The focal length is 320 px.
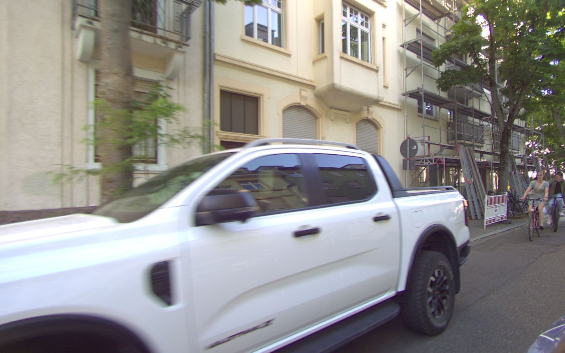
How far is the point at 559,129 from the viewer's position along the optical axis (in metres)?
25.3

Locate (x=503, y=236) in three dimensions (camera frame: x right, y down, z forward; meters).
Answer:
(6.30, 1.64, 9.13)

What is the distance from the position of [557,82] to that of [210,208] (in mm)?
16865

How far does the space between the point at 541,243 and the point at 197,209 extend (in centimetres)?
843

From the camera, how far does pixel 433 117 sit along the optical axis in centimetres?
1560

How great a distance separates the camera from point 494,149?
17.9m

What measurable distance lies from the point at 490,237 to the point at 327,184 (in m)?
8.51

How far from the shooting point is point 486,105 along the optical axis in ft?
66.1

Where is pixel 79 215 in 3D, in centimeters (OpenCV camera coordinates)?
(-144, 27, 235)

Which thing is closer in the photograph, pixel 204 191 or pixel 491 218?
pixel 204 191

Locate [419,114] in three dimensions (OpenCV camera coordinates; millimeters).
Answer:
(6271, -2756, 14716)

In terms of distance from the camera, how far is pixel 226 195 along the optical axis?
3.55 m

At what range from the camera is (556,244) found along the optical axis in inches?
293

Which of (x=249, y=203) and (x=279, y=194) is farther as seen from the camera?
(x=249, y=203)

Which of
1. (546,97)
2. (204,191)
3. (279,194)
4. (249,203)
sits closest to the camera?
(204,191)

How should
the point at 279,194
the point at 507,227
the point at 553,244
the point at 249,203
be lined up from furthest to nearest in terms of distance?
the point at 507,227, the point at 553,244, the point at 249,203, the point at 279,194

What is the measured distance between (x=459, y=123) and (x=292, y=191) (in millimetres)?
16482

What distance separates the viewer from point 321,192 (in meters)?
2.52

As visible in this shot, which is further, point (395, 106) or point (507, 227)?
point (395, 106)

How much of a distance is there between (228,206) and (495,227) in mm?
10263

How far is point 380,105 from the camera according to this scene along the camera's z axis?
12792mm

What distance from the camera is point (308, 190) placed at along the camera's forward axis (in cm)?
240

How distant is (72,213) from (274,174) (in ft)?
4.90
